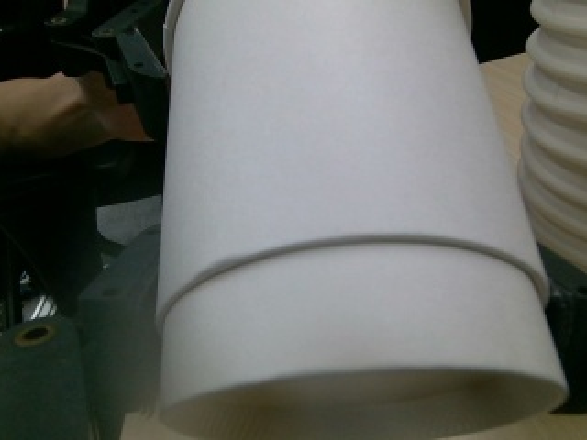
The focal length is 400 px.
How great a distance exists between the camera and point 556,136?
0.126 meters

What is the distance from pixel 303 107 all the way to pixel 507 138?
0.350 m

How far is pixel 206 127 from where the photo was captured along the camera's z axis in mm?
62

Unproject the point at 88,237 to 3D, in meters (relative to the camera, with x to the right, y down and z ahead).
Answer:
(-0.216, 0.018, 0.419)

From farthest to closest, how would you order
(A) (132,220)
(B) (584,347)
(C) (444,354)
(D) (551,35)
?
(A) (132,220) → (D) (551,35) → (B) (584,347) → (C) (444,354)

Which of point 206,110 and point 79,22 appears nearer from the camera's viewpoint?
point 206,110

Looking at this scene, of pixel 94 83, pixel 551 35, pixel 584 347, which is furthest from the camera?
pixel 94 83

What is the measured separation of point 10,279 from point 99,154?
0.928 meters

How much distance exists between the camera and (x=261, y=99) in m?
0.058

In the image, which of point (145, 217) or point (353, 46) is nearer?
point (353, 46)

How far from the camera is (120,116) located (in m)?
0.268

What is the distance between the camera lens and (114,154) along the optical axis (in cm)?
34.6

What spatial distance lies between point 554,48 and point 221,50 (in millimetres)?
105

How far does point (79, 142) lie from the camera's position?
0.329m

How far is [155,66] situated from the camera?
11.2 centimetres

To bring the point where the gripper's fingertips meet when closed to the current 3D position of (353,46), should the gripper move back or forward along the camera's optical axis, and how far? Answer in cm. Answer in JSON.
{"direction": "back", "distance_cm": 5.2}

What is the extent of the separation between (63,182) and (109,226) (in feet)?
4.007

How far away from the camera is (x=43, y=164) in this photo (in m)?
0.367

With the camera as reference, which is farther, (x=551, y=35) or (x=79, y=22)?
(x=79, y=22)

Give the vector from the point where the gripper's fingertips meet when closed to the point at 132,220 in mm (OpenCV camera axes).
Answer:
(-608, -3, 1373)

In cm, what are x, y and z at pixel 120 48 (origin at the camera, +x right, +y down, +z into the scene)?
(-5.3, -5.3, 12.2)

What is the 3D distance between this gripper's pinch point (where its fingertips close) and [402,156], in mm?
62

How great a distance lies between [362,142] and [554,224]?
4.70 inches

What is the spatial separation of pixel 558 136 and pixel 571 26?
33 millimetres

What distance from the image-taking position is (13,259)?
41.51 inches

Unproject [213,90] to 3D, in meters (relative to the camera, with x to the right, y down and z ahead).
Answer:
(-0.013, -0.021, 0.064)

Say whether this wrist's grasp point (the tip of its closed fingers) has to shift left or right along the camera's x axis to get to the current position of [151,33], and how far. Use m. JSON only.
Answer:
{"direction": "left", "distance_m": 0.061}
